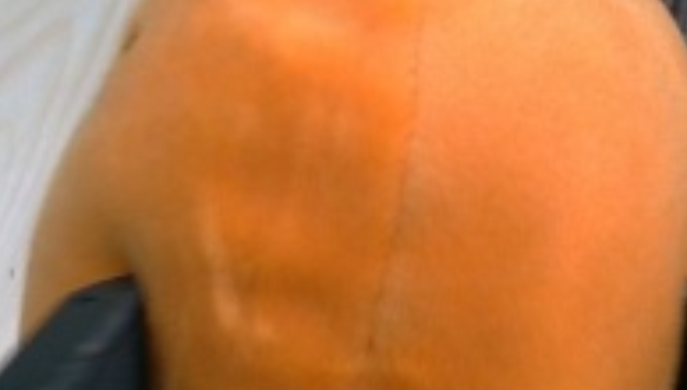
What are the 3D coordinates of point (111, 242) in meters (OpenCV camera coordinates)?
(-0.027, 0.006, 0.088)

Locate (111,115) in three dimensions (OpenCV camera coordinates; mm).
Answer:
(-27, -9, 89)

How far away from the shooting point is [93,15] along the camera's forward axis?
295 millimetres

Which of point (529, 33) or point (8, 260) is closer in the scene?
point (529, 33)

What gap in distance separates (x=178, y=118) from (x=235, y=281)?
19mm

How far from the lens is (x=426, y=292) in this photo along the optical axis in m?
0.076

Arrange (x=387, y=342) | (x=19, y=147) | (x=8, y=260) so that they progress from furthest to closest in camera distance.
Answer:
(x=19, y=147) > (x=8, y=260) > (x=387, y=342)

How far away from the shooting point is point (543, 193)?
0.255 feet

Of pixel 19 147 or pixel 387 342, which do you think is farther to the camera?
pixel 19 147

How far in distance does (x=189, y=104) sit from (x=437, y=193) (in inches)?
1.10

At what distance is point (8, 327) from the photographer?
0.203m

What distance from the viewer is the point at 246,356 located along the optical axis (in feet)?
0.255

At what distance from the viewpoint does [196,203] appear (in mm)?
81

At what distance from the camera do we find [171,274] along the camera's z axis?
82 mm

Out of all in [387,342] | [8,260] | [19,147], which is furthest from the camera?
[19,147]

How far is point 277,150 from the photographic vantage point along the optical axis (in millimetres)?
79

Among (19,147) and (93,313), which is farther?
(19,147)

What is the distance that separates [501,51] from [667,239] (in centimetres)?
2.8

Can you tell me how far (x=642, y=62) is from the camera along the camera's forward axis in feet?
0.285

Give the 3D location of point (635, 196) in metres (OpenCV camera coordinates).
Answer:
(0.031, 0.000, 0.082)

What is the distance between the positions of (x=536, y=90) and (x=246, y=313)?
0.038 m

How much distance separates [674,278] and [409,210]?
0.108ft
